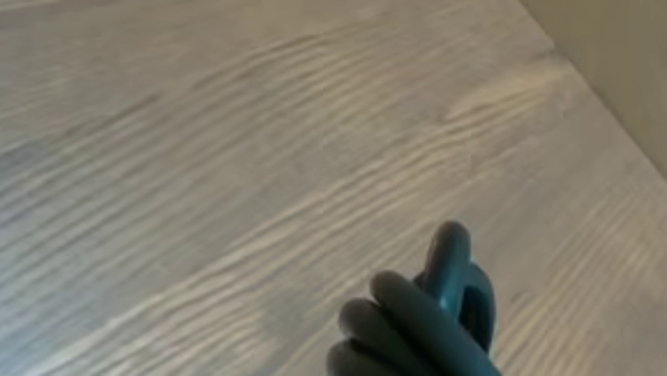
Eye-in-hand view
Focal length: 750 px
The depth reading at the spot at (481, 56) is 29.9 in.
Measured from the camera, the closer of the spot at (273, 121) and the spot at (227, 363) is the spot at (227, 363).
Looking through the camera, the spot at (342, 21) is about 26.5 in away.
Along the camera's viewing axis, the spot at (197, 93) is 21.8 in out.
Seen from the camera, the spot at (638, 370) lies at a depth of 25.5 in.
